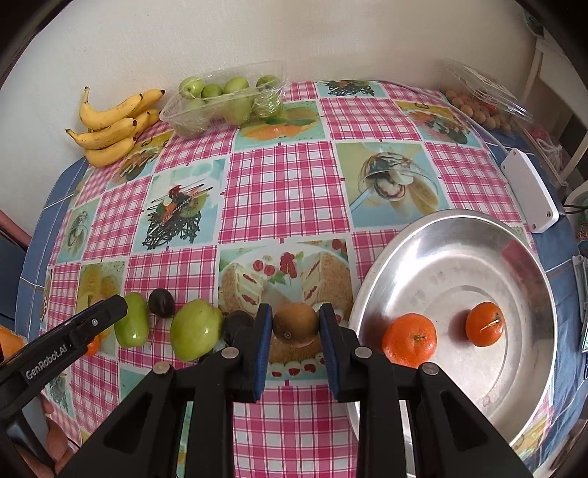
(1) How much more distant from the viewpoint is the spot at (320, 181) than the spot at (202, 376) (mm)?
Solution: 154
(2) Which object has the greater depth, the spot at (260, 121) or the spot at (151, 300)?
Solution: spot at (260, 121)
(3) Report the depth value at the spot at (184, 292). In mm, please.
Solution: 188
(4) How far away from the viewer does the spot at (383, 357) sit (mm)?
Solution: 74
